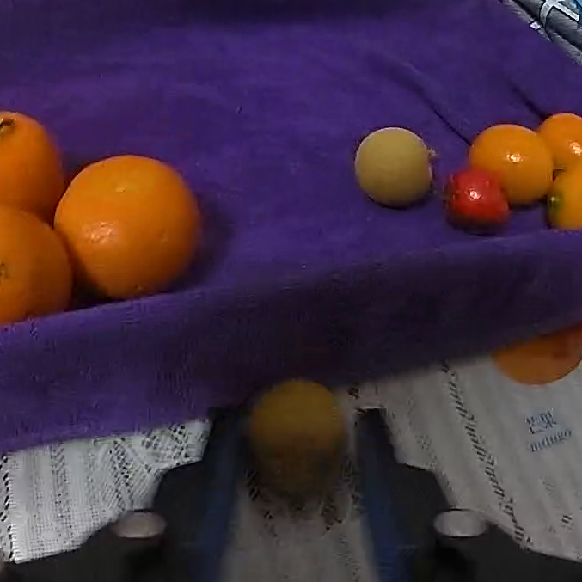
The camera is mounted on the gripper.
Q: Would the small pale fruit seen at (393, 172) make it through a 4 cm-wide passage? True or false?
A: true
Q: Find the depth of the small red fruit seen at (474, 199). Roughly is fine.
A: Approximately 17 cm.
